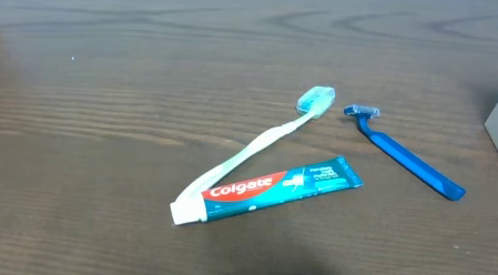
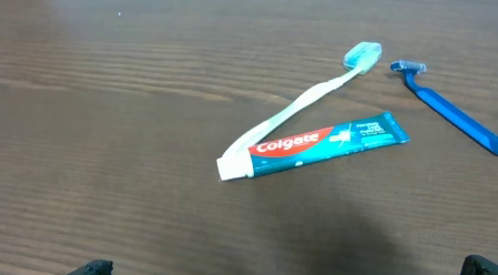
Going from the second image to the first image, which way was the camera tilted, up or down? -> up
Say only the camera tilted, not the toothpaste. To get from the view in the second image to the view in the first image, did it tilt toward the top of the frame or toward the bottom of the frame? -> toward the top of the frame
